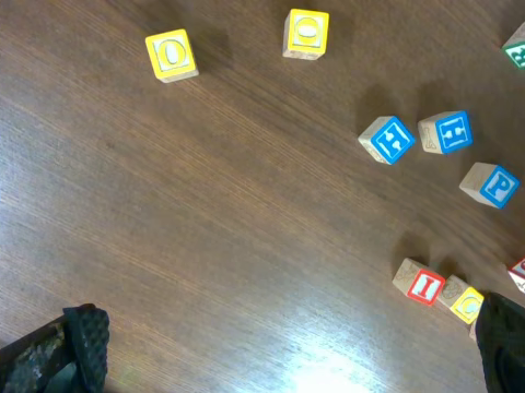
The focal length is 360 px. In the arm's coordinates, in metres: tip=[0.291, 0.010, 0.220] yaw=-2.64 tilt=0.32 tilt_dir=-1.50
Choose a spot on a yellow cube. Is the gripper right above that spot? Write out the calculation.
Yellow cube: pixel (170, 52)
Spot straight below the gripper: (245, 191)
Offset right in the picture ~ -0.057 m
Offset up in the picture ~ 0.110 m
Picture right, in the arm's axes = (cos(yaw), sin(yaw)) = (cos(-2.64), sin(-2.64)) = (-0.877, -0.481)
Picture up, in the arm's axes = (-sin(yaw), cos(yaw)) = (0.481, -0.877)
Move = offset right * picture right + offset up * picture up = -0.057 * (-0.877, -0.481) + 0.110 * (0.481, -0.877) = (0.103, -0.069) m
New position = tip + move = (0.291, 0.010) + (0.103, -0.069) = (0.394, -0.059) m
Distance to move = sqrt(0.103**2 + (-0.069)**2) = 0.124 m
Lined up (within 0.02 m)? 0.124 >= 0.02, so no
